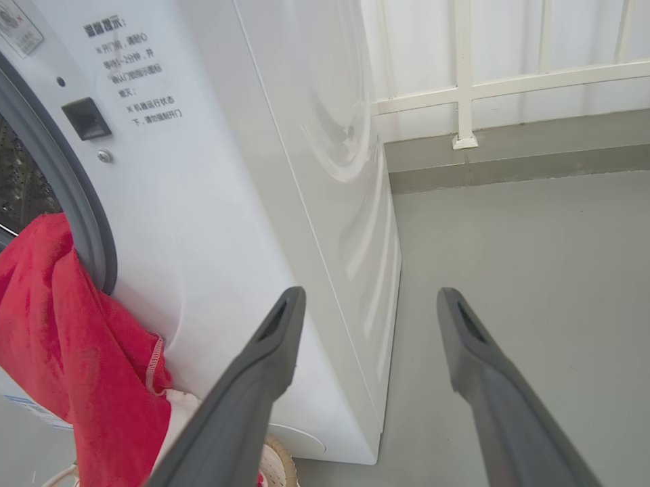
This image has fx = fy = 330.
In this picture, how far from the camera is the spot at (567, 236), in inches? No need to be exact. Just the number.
27
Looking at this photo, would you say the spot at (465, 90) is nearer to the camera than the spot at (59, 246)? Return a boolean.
False
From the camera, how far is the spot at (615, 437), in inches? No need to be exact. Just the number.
15
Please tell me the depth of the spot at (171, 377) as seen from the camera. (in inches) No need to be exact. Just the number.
14
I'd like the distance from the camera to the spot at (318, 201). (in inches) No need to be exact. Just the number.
11
